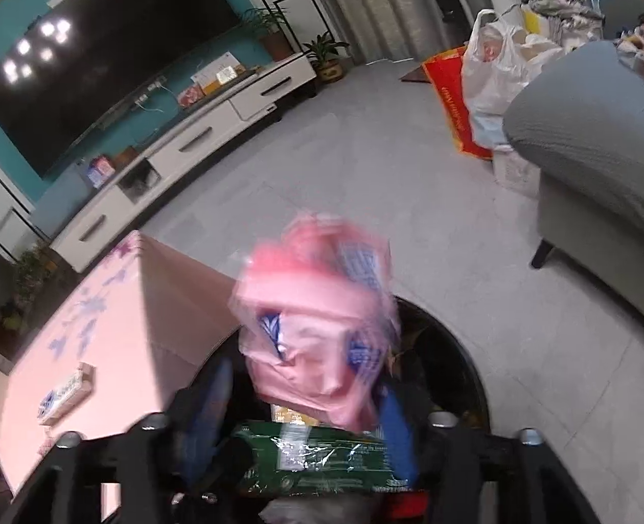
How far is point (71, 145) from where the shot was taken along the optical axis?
1368 mm

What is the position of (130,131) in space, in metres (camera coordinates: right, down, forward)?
(-1.184, -0.842, 1.589)

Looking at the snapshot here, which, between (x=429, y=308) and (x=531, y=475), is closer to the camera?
(x=531, y=475)

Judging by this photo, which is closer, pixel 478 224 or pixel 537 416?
pixel 537 416

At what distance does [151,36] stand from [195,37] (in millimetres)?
289

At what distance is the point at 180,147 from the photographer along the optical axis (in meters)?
1.608

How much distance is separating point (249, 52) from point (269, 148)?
2.747ft

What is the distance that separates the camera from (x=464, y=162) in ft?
2.951

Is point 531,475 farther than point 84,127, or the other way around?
point 84,127

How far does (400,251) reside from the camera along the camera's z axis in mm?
781

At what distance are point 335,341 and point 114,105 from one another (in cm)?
207.2

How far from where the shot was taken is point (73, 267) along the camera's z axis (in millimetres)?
1523

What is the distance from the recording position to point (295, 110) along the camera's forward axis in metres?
1.895

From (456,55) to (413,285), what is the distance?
75.2cm

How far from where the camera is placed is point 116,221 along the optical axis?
5.176 feet

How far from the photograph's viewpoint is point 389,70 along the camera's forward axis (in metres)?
1.808

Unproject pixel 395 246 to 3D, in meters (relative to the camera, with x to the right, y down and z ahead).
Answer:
(0.190, -0.041, 0.800)

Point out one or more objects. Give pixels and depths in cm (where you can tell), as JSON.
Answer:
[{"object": "grey sofa", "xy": [612, 153]}, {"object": "bin", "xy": [464, 359], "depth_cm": 14.7}, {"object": "crumpled pink plastic bag", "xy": [321, 337], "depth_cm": 9.9}, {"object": "green wrapper", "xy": [316, 460]}]
